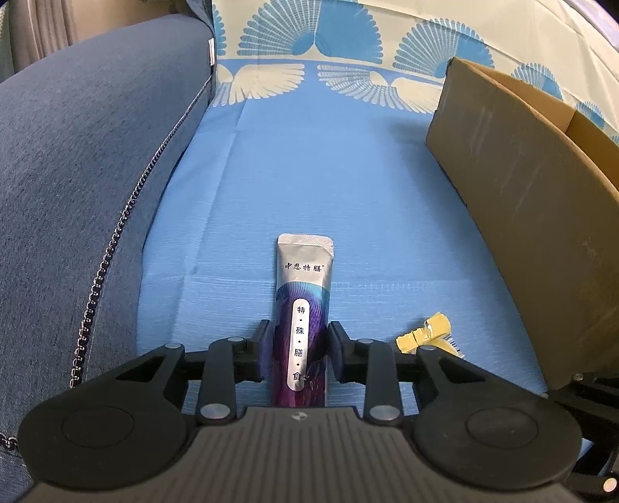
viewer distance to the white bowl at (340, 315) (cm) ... Not in this picture
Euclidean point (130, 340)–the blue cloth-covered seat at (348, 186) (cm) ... 22.4
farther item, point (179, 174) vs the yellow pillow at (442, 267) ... Not in frame
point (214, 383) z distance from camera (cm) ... 7.0
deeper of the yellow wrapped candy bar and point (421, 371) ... yellow wrapped candy bar
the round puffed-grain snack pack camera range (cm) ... Not in this picture
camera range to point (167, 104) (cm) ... 24.8
